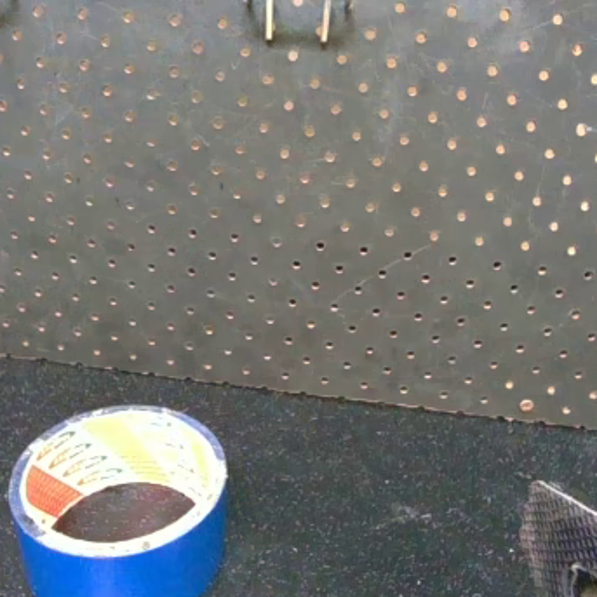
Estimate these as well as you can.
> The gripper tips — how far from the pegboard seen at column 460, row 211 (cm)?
26.0 centimetres
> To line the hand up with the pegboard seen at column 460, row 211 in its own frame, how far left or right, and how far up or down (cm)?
right 10.8 centimetres / down 2.3 centimetres
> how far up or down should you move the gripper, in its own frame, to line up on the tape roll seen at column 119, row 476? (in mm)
down 141 millimetres
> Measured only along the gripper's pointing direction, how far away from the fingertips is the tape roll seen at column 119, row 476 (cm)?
15.0 centimetres
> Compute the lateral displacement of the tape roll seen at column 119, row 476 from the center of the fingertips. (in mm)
left 76 millimetres
